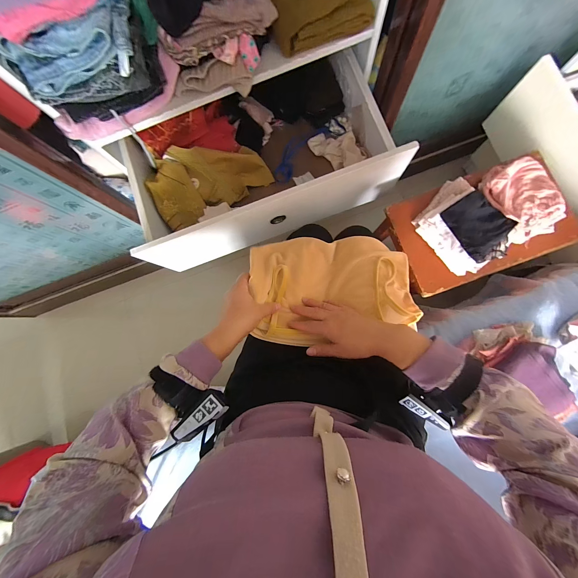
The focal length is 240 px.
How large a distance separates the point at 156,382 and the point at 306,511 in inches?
8.95

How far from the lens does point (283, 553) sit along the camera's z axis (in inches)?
5.85

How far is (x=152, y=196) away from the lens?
60.3cm

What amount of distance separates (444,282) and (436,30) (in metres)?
0.461

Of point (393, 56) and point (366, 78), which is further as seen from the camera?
point (366, 78)

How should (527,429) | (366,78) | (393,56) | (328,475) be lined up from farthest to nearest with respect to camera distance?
(366,78) > (393,56) > (527,429) > (328,475)

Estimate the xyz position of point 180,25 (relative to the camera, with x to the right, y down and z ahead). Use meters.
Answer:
(-0.177, -0.427, 0.397)

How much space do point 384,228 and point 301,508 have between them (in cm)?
60.2

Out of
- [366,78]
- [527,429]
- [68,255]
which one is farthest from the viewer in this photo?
[68,255]

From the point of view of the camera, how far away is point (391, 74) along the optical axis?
51.9cm

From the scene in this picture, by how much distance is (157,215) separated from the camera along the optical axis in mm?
607

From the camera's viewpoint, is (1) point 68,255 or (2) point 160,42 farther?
(1) point 68,255

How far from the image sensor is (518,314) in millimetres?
489

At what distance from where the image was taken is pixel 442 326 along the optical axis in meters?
0.511

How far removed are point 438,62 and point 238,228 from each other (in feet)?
1.813

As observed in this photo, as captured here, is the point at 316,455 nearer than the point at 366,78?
Yes

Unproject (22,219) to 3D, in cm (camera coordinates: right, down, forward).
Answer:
(-61.0, -16.0, 56.1)

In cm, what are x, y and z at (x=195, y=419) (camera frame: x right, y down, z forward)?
(-11.6, 16.2, 30.4)

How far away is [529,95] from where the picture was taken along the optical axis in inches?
21.40

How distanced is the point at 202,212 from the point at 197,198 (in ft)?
0.116

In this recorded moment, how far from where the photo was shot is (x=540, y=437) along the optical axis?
0.807 feet

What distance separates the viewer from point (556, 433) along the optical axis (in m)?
0.245

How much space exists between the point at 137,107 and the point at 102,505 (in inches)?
24.64
